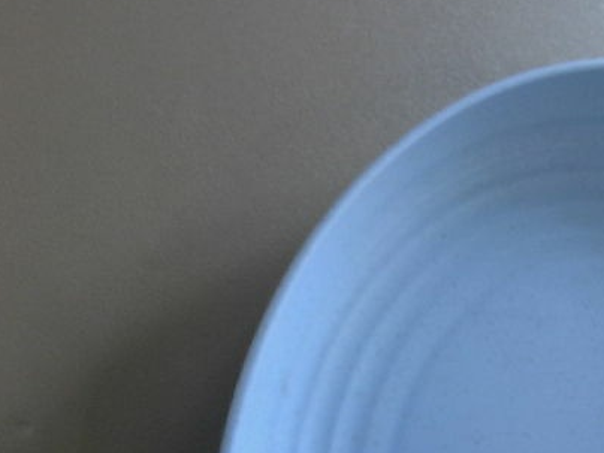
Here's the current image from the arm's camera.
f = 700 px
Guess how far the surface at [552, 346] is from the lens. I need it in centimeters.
About 17.6 centimeters.
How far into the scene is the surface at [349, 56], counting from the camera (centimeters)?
Looks like 18.6 centimeters.
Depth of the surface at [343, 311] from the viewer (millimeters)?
Depth: 155 millimeters.
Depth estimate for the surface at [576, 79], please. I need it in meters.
About 0.166 meters from the camera.
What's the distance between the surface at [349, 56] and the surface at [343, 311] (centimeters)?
The distance is about 7.1 centimeters.
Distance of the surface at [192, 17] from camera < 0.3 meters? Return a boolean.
True
